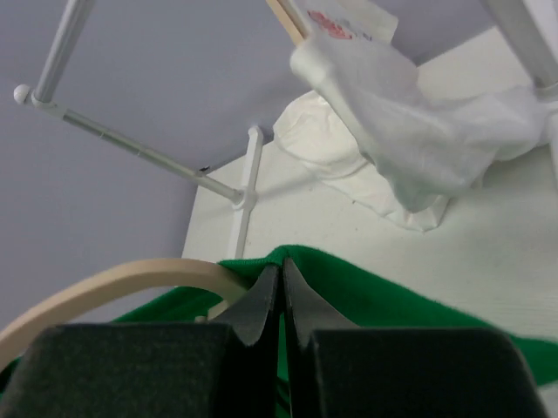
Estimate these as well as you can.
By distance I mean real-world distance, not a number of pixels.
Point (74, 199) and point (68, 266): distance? 161 mm
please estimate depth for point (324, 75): 198 mm
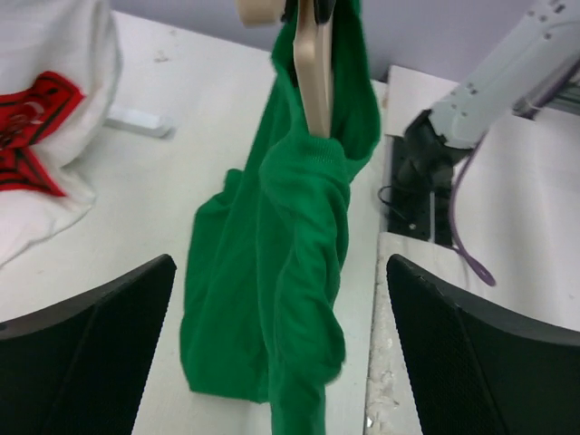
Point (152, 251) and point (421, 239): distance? 407 mm
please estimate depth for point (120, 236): 493 mm
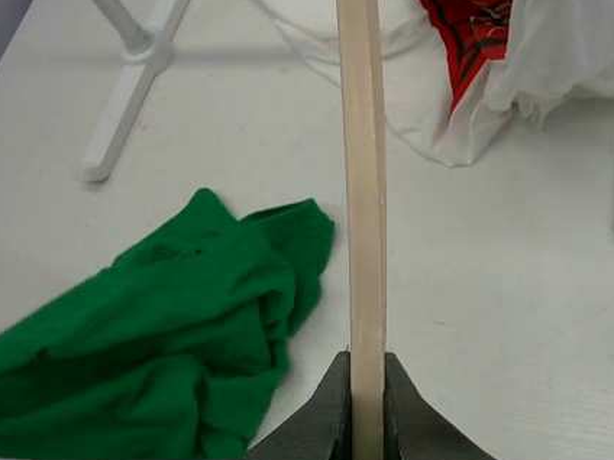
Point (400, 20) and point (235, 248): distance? 303 mm
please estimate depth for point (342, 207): 549 mm
